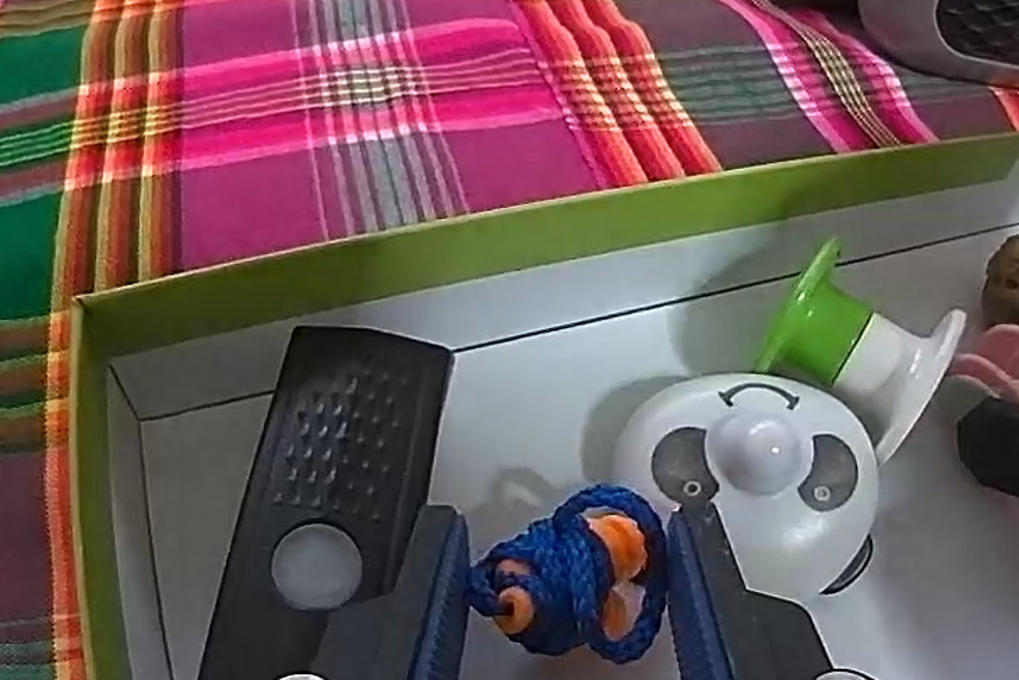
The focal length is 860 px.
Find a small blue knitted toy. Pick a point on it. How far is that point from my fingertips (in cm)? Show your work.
Where the fingertips would meet: at (564, 535), depth: about 13.1 cm
Small blue knitted toy: at (561, 587), depth: about 10.9 cm
Forward = object depth - fingertip depth = 10.9 - 13.1 = -2.2 cm
Right of the fingertips: about 0.0 cm
Down from the fingertips: about 0.1 cm
Distance = sqrt(forward^2 + right^2 + down^2) = sqrt((-2.2)^2 + 0.0^2 + 0.1^2) = 2.2 cm
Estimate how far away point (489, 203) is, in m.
0.191
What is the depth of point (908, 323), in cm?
18.3
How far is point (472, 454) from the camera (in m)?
0.150
